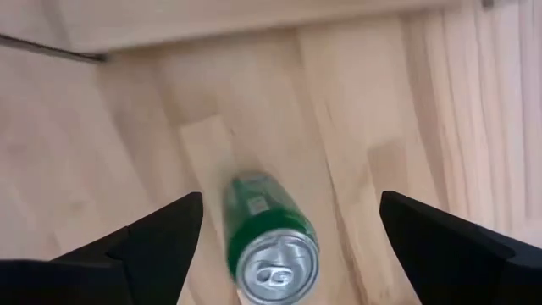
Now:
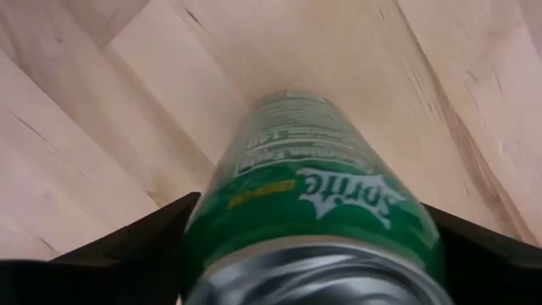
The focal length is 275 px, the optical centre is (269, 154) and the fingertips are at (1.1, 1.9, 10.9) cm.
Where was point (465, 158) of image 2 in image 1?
[341, 240]
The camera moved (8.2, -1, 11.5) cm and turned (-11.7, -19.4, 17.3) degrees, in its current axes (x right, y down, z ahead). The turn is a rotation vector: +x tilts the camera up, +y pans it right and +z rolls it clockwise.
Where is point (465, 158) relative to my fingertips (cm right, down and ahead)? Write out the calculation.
Same point in image 1: (341, 240)
Lens distortion: small, but the parallax is too slight for a reliable depth
Depth by eye ≈ 15.7 cm
Right of the camera = (x − centre x) × depth / focal length = (465 − 269) × 15.7 / 275 = 11.2 cm
Down from the camera = (y − centre y) × depth / focal length = (158 − 154) × 15.7 / 275 = 0.2 cm
Offset = (right, down, depth) − fingertips = (11.2, 0.2, 15.7) − (1.1, 1.9, 10.9) = (10.1, -1.7, 4.8) cm
Is that point where the fingertips would close? no
